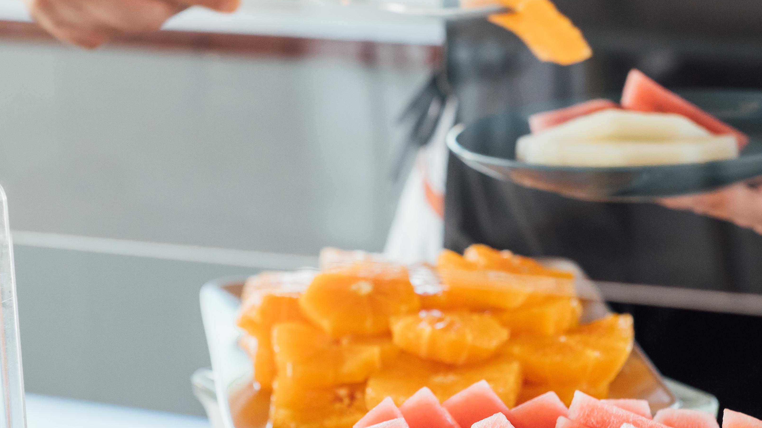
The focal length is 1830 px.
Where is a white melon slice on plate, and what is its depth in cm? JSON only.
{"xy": [624, 152], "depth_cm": 108.9}
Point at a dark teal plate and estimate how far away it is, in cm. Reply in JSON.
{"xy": [740, 108], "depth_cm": 111.8}
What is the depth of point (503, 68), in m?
1.203
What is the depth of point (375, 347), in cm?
102.1
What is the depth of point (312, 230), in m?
1.320
